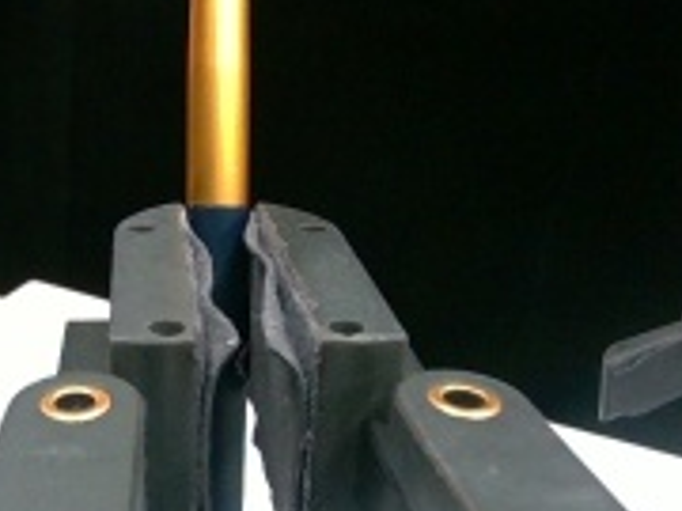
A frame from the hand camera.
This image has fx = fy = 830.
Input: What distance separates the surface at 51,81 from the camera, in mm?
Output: About 1003 mm.
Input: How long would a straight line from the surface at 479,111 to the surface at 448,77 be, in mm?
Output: ~42 mm
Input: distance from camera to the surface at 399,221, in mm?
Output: Depth: 852 mm.
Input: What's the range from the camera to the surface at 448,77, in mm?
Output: I'd estimate 805 mm.
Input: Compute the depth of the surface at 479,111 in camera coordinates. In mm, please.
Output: Estimated at 805 mm.
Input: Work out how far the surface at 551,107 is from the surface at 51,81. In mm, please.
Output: It's about 591 mm.
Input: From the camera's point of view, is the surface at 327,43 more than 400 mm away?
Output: yes
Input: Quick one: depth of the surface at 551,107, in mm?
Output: 786 mm or so.
